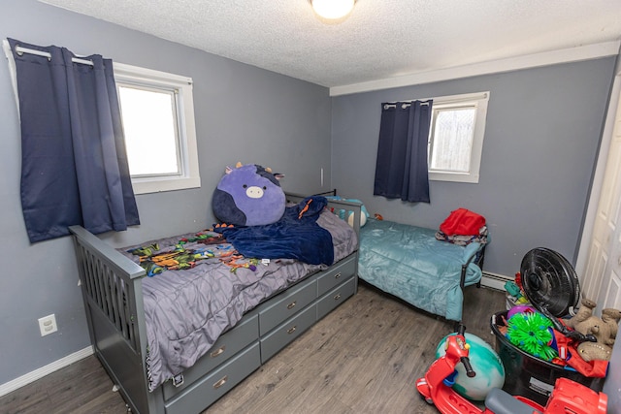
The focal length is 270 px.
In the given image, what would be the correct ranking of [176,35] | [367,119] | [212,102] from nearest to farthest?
[176,35], [212,102], [367,119]

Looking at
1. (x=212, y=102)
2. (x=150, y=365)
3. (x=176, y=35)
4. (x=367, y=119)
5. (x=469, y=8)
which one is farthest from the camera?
(x=367, y=119)

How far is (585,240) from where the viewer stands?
2.20 m

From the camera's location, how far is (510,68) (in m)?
2.40

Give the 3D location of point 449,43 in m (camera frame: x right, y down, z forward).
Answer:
(1.05, -1.24, 2.05)

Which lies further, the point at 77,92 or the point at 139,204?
the point at 139,204

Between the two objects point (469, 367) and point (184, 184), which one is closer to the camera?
point (469, 367)

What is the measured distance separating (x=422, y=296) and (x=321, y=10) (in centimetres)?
209

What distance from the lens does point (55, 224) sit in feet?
5.27

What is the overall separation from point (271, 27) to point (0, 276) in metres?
2.15

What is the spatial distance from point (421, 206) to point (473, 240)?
74cm

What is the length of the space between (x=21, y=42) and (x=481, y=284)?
3.95 m

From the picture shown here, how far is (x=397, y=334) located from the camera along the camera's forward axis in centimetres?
208

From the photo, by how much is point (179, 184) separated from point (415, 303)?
2149 mm

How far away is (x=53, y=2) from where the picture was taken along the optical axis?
58.6 inches

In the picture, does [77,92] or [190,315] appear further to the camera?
[77,92]

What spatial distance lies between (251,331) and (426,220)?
7.63 ft

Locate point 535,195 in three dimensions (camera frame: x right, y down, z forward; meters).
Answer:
(2.05, -0.11, 2.48)

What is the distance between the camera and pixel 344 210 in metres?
2.63

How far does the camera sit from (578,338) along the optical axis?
1.30 m

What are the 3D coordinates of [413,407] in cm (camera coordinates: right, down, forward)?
(57, 110, 149)

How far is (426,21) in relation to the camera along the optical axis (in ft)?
5.58

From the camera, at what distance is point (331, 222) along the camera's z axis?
2.46 m
